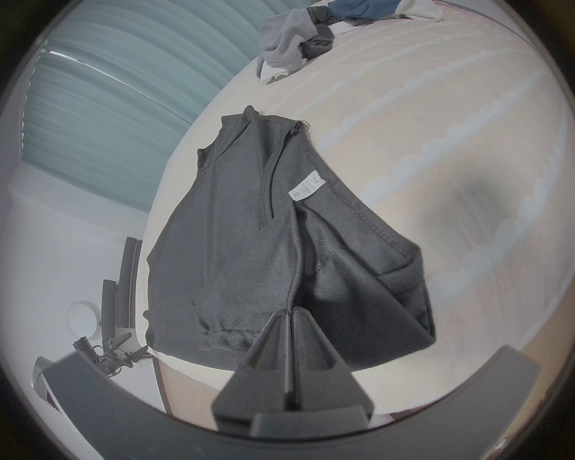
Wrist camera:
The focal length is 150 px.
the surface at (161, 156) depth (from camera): 52.6 inches
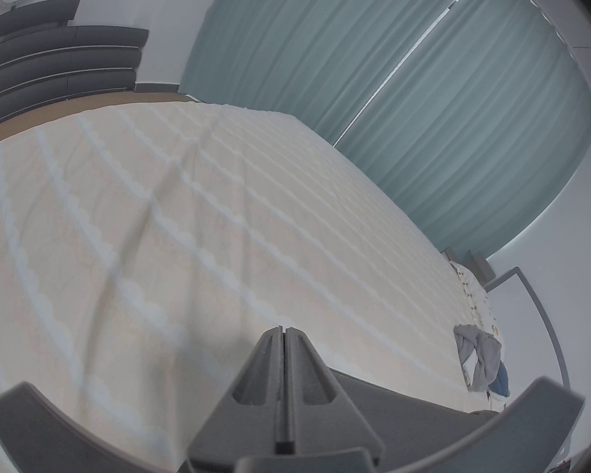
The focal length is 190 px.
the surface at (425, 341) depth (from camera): 13.1 inches
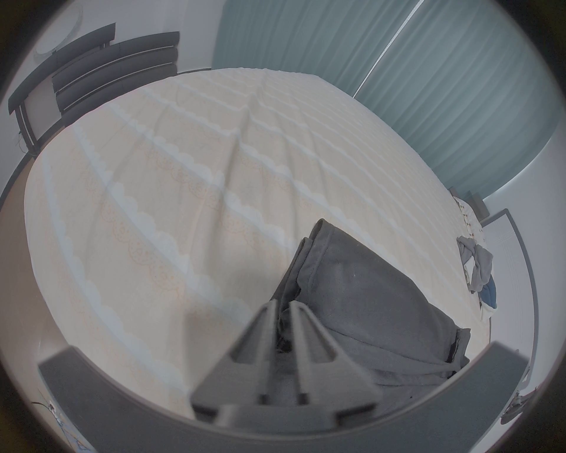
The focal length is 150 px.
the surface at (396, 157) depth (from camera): 17.1 inches
